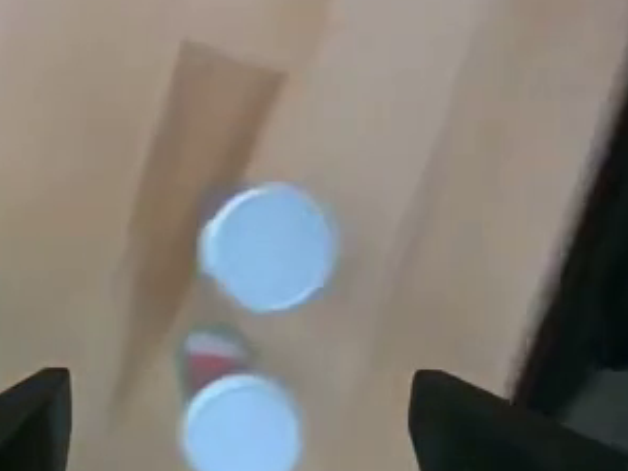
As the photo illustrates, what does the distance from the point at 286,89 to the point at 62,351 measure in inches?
4.18

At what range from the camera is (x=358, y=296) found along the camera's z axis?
0.227 meters

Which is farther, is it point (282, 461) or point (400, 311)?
point (400, 311)

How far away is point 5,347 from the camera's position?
0.649ft

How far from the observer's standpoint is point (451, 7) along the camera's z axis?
0.223 m

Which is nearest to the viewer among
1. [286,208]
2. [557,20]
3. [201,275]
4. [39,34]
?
[286,208]

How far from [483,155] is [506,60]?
0.097 feet

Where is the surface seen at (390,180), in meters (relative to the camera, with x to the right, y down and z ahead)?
(0.023, -0.017, 0.225)

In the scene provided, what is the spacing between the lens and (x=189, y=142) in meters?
0.206

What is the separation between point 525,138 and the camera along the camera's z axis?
235 millimetres

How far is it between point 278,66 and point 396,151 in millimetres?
46

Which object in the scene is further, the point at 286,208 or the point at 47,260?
the point at 47,260

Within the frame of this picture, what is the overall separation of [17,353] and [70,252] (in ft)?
0.119

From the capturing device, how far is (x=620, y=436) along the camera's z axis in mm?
257

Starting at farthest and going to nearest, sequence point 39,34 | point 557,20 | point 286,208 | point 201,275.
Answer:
point 557,20
point 201,275
point 39,34
point 286,208

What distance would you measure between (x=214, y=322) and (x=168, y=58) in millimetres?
82

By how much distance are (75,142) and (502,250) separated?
141mm

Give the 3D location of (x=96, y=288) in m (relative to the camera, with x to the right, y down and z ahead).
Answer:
(-0.067, 0.016, 0.204)

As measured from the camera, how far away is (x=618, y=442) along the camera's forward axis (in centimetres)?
25.7

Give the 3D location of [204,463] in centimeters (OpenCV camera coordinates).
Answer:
(-2.6, 5.4, 15.7)

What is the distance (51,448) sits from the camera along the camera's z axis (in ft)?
0.284

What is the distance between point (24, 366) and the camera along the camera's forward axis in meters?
0.200
